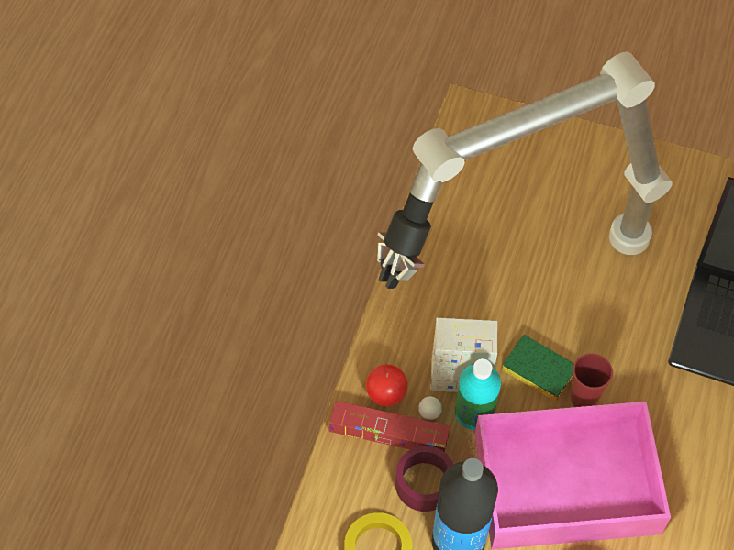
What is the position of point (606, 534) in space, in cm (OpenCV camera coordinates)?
(39.2, 42.5, 242.9)

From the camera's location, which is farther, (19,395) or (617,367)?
(19,395)

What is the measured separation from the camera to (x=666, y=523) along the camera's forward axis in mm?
2411

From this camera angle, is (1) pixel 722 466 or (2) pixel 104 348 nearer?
(1) pixel 722 466

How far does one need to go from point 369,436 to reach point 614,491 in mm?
420

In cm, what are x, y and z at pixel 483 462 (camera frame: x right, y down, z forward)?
(19.2, 30.9, 244.5)

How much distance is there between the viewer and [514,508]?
8.103 ft

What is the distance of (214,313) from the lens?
3602 mm

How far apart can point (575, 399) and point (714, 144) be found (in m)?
1.549

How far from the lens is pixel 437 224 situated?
2752mm

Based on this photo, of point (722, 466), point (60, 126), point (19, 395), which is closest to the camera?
point (722, 466)

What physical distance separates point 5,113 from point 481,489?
2161 mm

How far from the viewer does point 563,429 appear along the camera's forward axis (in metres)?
2.541

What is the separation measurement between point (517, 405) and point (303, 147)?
1.465 metres

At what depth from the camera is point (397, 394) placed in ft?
8.265

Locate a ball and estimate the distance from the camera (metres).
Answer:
(429, 408), 2.521 metres

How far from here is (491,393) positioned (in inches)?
96.06

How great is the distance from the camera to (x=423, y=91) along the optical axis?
12.961 feet
